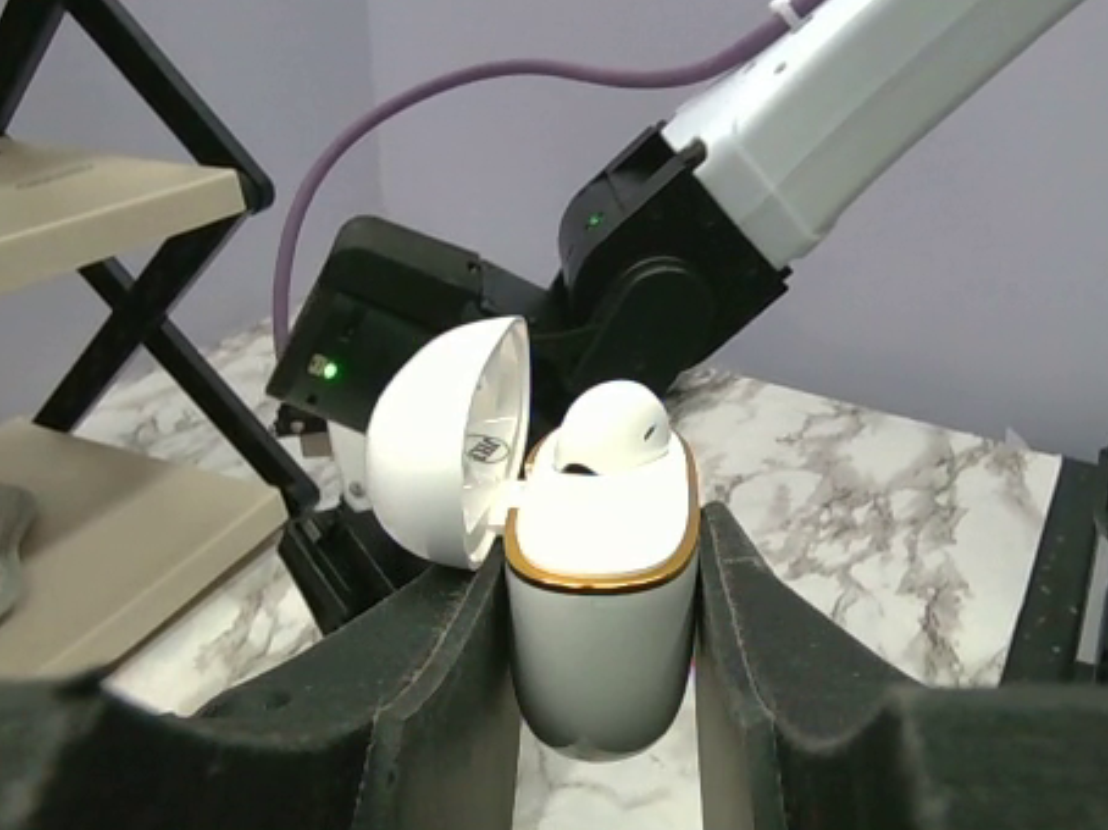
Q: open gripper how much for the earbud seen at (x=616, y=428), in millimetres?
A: 15
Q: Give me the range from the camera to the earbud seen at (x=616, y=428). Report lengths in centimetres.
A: 13.1
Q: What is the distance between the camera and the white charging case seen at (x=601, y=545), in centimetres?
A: 10.9
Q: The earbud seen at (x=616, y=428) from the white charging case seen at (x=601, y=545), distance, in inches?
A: 1.0
